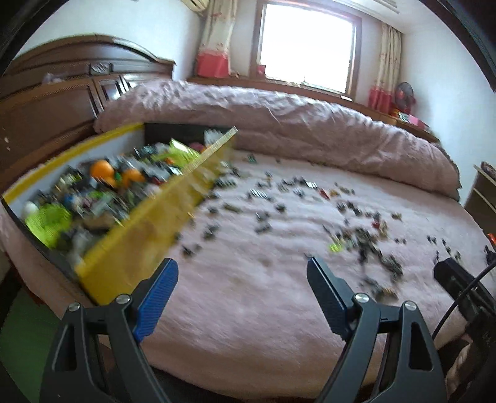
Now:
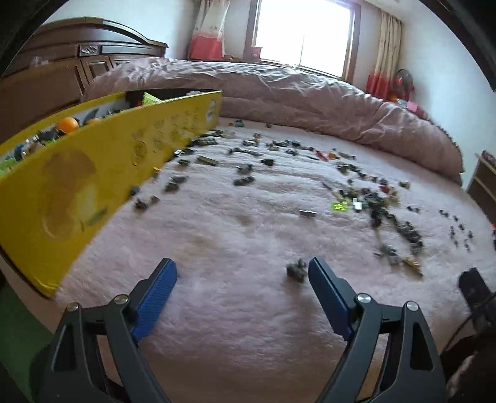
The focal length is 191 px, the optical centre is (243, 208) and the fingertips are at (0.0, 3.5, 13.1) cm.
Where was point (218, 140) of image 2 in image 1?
[237, 182]
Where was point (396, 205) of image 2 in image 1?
[384, 239]
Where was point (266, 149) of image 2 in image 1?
[278, 191]
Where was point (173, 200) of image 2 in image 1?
[213, 248]
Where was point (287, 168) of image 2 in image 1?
[295, 213]
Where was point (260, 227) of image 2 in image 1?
[277, 267]
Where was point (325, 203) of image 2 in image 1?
[324, 245]
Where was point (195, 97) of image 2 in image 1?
[218, 147]
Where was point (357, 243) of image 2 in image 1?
[346, 277]
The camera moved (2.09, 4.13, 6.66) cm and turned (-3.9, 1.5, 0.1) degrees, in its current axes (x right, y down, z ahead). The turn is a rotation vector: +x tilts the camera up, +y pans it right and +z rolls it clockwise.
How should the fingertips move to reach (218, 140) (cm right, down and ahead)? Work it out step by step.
Match in image 1: (237, 182)
Lens distortion: too large to triangulate
Depth by eye: about 33.5 cm
Right of the camera: about -4.5 cm
Down from the camera: about -12.4 cm
From the fingertips = (right, down, depth) - fingertips = (-4.5, -12.4, 33.5) - (0.0, 3.5, 13.1) = (-4.5, -15.9, 20.4) cm
If I closed now, would that point be between the fingertips? no
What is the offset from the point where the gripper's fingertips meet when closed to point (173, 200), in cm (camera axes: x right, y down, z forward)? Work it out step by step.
Match in image 1: (213, 248)
Lens distortion: too large to triangulate
Depth by eye: about 17.3 cm
Right of the camera: about -6.6 cm
Down from the camera: about -0.7 cm
From the fingertips = (right, down, depth) - fingertips = (-6.6, -0.7, 17.3) - (0.0, 3.5, 13.1) = (-6.6, -4.2, 4.2) cm
If I closed now, would that point be between the fingertips? no
